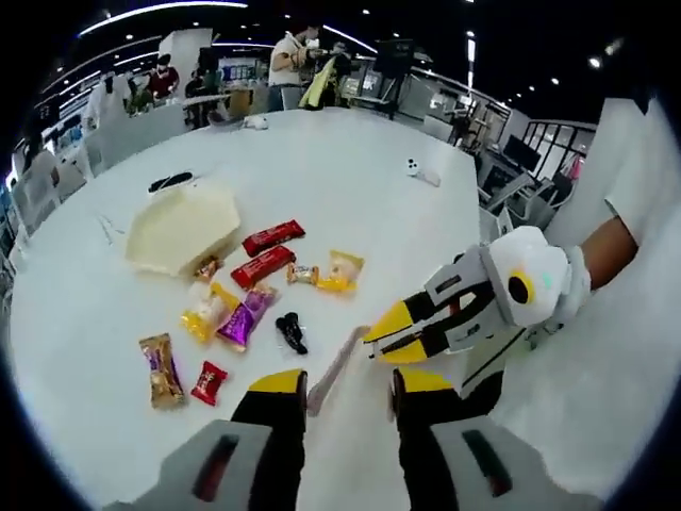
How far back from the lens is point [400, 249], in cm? Approx. 30.5 centimetres
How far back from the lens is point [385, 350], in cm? Approx. 18.8 centimetres
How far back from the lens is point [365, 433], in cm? Approx. 16.5 centimetres
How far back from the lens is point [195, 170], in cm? Approx. 35.1 centimetres
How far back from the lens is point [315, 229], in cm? Approx. 30.1 centimetres
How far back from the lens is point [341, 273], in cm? Approx. 26.6 centimetres
